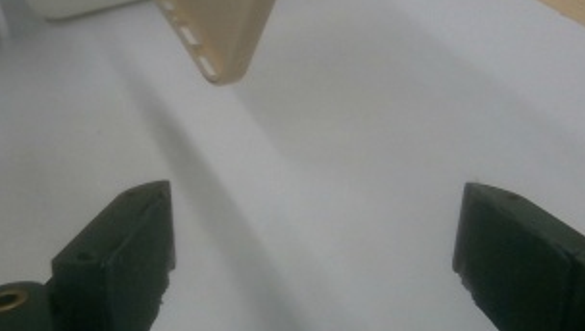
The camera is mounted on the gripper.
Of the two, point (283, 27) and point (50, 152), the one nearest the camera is point (50, 152).
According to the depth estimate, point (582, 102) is 28 cm from the camera.
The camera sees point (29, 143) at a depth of 22 cm.
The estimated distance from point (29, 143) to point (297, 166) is 15 cm.
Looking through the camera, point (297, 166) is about 23 cm away.
